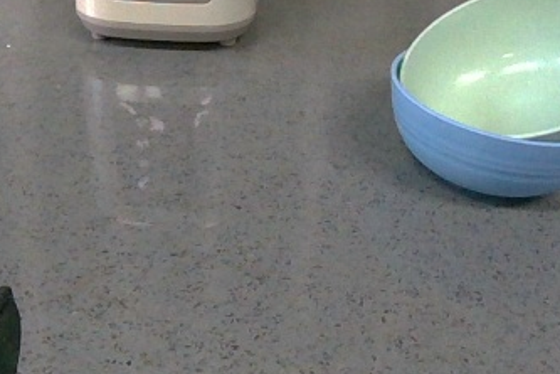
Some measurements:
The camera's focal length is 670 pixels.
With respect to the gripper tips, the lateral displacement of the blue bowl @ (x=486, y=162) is 13 centimetres to the right.
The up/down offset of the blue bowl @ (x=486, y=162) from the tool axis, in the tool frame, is 11 centimetres down.
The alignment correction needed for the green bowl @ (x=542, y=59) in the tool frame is 19 centimetres to the right and 8 centimetres down.
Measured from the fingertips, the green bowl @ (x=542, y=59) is 39 centimetres away.
